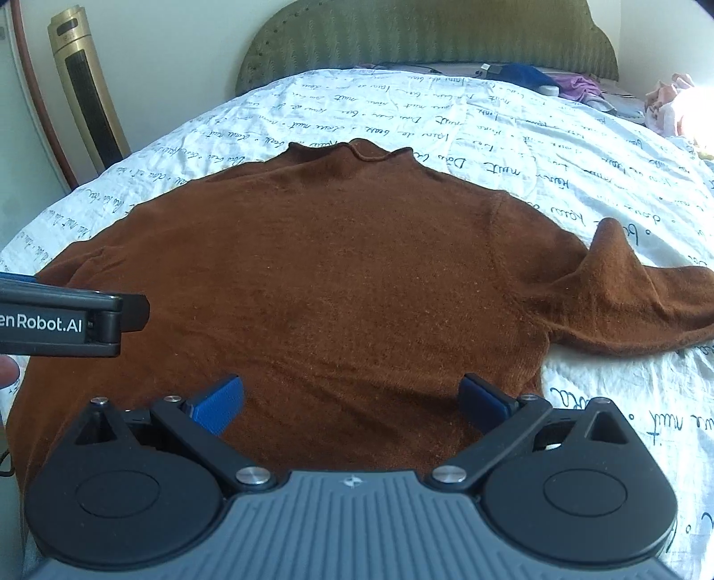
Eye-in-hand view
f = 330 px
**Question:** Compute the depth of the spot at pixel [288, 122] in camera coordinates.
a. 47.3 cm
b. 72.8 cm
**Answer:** a

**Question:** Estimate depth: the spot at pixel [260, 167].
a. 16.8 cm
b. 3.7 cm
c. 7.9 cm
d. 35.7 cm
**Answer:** d

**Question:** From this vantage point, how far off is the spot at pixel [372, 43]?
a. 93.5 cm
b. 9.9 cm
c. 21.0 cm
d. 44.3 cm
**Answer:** a

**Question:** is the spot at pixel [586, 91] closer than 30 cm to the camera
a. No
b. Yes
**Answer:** a

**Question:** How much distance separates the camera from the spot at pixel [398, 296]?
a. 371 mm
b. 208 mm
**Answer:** b

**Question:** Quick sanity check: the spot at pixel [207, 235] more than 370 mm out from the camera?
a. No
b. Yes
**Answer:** a

